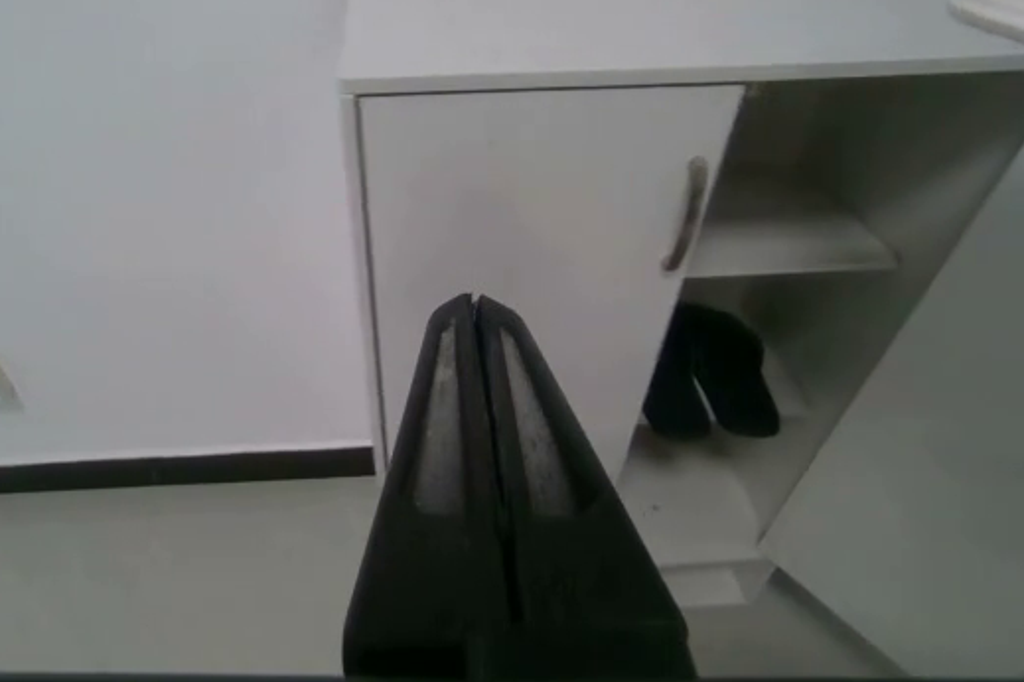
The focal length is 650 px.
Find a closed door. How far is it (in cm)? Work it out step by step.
Location: (523, 239)
Edge pixels: (375, 291), (681, 283)
Size in the image = √((681 − 375)² + (291 − 283)²) = 306 px
Physical size ≈ 27.2 cm
Distance from the camera = focal length × physical size / size in the image = 650 × 27.2 / 306 = 57.8 cm
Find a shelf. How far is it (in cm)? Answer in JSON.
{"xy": [780, 239], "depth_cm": 70.6}
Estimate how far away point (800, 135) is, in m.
0.83
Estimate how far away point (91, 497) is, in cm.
119.5
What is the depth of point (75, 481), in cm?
118.5
